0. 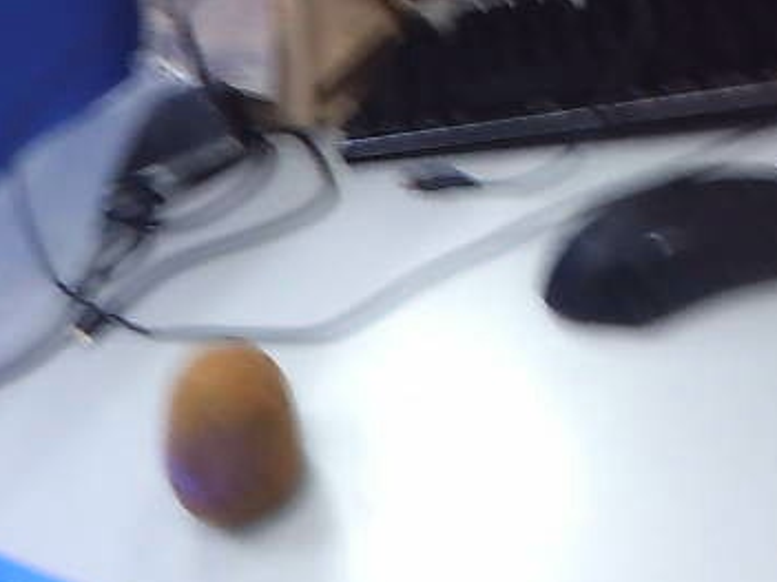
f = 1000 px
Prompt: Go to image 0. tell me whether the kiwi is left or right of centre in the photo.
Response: Left

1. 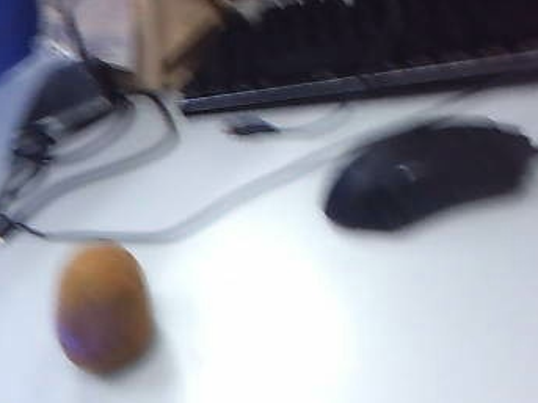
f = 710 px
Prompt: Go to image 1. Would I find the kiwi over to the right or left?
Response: Left

